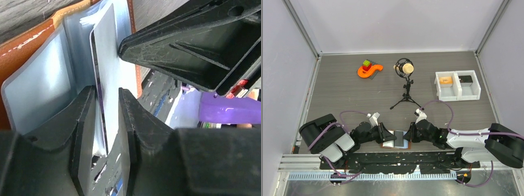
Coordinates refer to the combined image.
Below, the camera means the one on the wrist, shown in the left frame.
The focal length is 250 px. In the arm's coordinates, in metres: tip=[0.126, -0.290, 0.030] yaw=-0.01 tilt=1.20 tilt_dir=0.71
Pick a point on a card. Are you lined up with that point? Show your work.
Card: at (103, 49)
Going straight down, the gripper lands at: (102, 92)
Error right in the image ≈ 0.004 m
Error up in the image ≈ 0.025 m
Image right, in the arm's axes = (cos(yaw), sin(yaw)) = (cos(-0.01), sin(-0.01)) = (1.000, -0.010)
Image up, in the arm's axes = (-sin(yaw), cos(yaw)) = (0.010, 1.000)
Move = error right × image right + error up × image up = 0.004 × (1.000, -0.010) + 0.025 × (0.010, 1.000) = (0.004, 0.025) m
New position = tip + move = (0.126, -0.290) + (0.004, 0.025) = (0.130, -0.265) m
Length of the move = √(0.004² + 0.025²) = 0.025 m
Lined up (within 0.02 m)? 0.025 ≥ 0.02, so no
